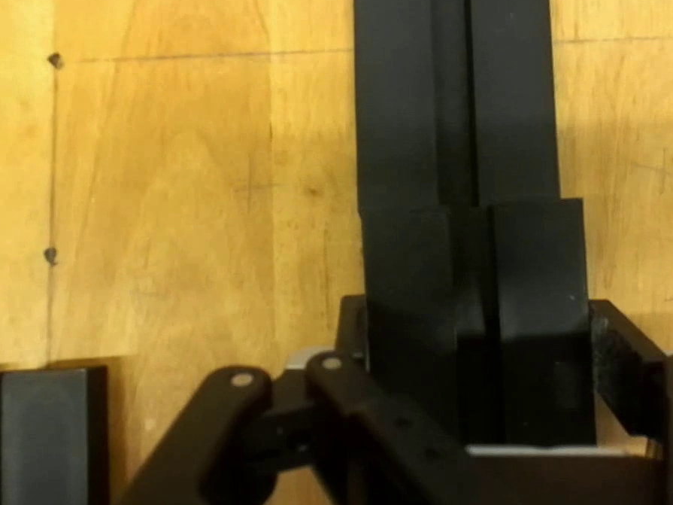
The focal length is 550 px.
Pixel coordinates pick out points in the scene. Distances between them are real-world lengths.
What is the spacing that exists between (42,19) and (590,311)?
0.21m

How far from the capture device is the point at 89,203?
0.20 meters

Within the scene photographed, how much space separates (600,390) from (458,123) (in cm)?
9.0

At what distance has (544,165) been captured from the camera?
0.540ft

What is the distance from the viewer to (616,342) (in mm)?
139

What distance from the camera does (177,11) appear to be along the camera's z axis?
199 millimetres

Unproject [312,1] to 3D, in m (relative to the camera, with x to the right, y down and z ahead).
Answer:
(-0.008, -0.088, 0.195)

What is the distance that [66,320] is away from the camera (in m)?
0.19

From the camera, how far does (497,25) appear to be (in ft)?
0.56

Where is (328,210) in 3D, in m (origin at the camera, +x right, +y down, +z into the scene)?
(-0.003, -0.014, 0.188)

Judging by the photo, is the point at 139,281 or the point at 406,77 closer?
the point at 406,77

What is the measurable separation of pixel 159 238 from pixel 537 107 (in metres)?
0.13

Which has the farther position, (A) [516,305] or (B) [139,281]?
(B) [139,281]

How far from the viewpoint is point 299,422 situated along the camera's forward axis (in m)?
0.12

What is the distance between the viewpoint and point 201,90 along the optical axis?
196 millimetres

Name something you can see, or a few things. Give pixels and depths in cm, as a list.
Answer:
- adjoining bar [396,89]: 17.0 cm
- long black gripped bar [410,292]: 15.3 cm

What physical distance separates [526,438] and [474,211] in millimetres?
66

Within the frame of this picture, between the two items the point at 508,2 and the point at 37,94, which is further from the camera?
the point at 37,94
